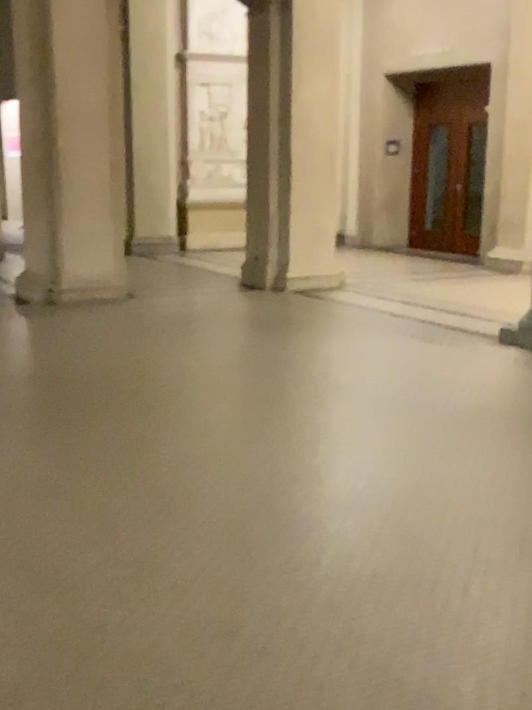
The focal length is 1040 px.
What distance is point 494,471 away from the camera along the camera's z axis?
4.93 metres

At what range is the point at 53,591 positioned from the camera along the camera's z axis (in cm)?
357

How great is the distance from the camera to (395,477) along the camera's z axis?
4.84 metres

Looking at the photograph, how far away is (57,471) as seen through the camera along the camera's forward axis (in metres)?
4.86

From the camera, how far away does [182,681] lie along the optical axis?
2.97 meters

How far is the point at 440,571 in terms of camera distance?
3.77m

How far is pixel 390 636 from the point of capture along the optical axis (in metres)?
3.26

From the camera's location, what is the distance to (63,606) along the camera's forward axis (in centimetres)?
346

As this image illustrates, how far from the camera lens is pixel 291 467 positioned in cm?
496

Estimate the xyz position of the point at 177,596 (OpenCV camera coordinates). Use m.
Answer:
(-0.30, 0.83, 3.54)
